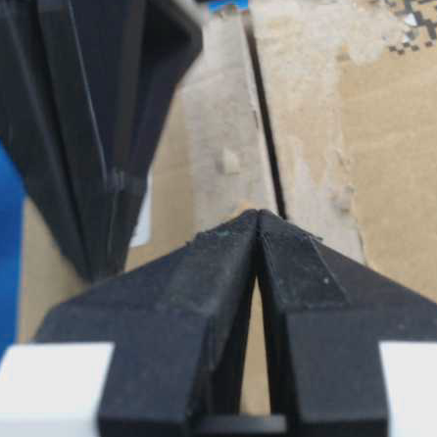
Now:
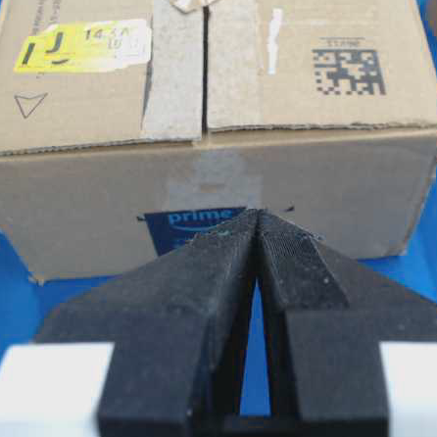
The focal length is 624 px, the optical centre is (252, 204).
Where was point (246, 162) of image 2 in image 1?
out of view
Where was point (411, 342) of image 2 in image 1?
on the gripper
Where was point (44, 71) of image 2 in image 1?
out of view
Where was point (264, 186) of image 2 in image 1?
out of view
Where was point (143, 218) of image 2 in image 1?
out of view
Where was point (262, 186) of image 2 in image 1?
out of view
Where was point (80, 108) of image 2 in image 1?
out of view
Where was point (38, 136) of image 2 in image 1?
out of view
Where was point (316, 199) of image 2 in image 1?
out of view
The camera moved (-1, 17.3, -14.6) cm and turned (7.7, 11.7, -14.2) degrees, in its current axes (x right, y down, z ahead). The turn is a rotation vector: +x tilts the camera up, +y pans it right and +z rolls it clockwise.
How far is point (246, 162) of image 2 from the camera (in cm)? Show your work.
In image 1: out of view, so can't triangulate
Depth ≈ 25.0 cm
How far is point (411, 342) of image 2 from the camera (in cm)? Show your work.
In image 1: it moves with the camera, so can't triangulate
Depth ≈ 6.8 cm
